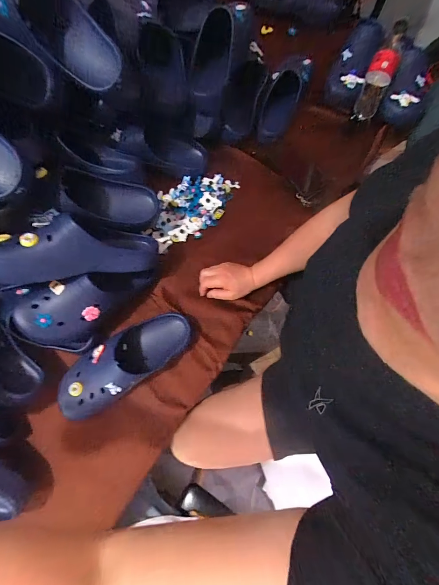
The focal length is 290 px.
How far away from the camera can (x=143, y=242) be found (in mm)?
606

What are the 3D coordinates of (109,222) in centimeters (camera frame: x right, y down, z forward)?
(-21.4, -13.5, 57.0)

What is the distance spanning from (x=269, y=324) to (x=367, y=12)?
1205 millimetres

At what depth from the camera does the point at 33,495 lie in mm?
549

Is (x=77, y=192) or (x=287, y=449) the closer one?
(x=77, y=192)

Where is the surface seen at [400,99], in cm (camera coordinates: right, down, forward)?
(46.1, -49.1, 74.9)

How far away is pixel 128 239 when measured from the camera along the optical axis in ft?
1.942

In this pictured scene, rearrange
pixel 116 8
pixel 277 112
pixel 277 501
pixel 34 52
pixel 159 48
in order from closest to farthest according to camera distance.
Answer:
1. pixel 34 52
2. pixel 116 8
3. pixel 159 48
4. pixel 277 112
5. pixel 277 501

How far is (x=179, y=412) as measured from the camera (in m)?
0.591

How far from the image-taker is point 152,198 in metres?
0.602

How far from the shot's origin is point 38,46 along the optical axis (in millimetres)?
466

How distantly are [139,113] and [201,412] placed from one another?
63.6cm

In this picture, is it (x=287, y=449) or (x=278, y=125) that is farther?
(x=278, y=125)

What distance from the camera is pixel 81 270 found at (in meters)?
0.518

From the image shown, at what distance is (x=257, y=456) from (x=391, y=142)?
0.864 m

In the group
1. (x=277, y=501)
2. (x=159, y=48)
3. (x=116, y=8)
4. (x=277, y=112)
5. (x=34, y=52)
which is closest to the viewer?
(x=34, y=52)

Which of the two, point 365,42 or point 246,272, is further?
point 365,42

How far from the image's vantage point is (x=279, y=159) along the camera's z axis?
77.9 centimetres

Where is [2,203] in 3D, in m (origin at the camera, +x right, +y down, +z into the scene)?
(-0.343, -0.140, 0.464)

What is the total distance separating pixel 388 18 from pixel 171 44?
3.310ft

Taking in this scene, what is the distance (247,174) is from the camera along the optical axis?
29.39 inches

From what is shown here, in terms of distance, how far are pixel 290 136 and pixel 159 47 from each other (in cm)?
36.6

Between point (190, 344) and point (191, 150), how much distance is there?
0.459 metres
